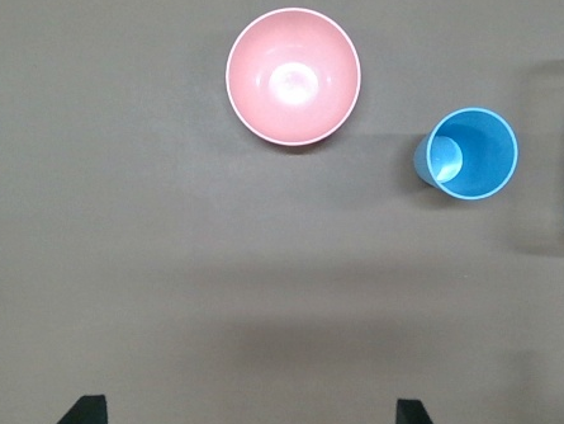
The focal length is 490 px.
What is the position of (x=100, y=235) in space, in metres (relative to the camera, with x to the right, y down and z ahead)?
(-0.208, 0.027, 0.563)

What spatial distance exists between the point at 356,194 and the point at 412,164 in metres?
0.071

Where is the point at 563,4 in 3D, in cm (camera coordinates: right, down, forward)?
(31.0, -22.9, 54.1)

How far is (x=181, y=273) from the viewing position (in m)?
0.564

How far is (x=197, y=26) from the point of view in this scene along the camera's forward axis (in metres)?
0.549

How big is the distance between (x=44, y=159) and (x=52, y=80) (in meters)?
0.088

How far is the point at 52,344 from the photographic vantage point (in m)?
0.571

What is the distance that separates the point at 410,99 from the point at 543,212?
200mm

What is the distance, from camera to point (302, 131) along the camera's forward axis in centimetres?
53.1

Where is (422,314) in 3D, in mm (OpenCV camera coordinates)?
(163, 118, 562)

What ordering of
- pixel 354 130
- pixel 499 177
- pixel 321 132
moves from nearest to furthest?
pixel 499 177 → pixel 321 132 → pixel 354 130

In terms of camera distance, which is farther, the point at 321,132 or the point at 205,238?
the point at 205,238

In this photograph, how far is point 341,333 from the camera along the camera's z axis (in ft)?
1.853

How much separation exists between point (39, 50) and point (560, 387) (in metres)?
0.714

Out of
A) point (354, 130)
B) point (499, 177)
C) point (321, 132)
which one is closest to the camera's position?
point (499, 177)

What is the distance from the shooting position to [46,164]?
0.560m

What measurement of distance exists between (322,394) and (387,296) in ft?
0.455

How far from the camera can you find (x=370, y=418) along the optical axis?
0.570m

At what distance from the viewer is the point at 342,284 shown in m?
0.562

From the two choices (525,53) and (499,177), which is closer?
(499,177)

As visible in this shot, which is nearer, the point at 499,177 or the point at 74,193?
the point at 499,177

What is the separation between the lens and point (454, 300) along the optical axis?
561 mm

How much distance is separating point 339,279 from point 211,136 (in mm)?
218
